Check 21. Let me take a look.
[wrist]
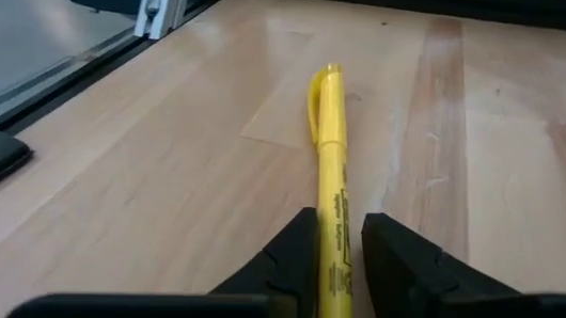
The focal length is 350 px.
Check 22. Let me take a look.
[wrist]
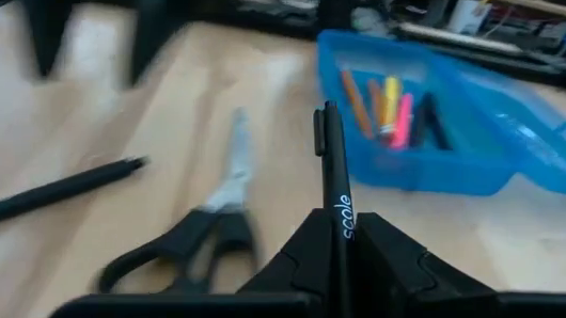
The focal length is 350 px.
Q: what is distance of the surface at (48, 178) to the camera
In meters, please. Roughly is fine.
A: 0.20 metres.
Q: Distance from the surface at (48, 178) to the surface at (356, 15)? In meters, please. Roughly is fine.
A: 0.38 metres.
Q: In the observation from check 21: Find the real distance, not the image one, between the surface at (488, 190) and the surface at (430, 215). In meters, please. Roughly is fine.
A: 0.02 metres.
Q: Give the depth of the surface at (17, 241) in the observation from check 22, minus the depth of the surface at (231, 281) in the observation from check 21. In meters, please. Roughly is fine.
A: 0.10 metres.
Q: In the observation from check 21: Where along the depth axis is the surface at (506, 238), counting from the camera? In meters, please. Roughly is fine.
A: 0.08 metres.
